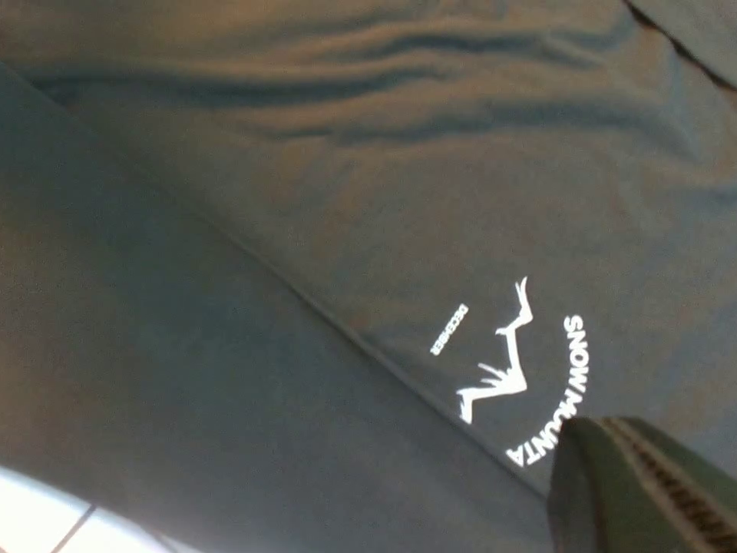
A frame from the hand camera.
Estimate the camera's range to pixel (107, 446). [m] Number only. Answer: 0.293
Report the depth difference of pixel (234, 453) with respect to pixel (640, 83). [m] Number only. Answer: -0.094
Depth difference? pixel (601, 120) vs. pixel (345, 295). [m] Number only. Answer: 0.056
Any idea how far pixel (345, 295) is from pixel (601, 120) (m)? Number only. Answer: 0.176
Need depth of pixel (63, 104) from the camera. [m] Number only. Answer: 0.326
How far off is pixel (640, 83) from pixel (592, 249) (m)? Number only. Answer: 0.104
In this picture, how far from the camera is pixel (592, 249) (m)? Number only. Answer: 0.367
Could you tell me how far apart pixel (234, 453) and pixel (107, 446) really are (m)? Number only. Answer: 0.053
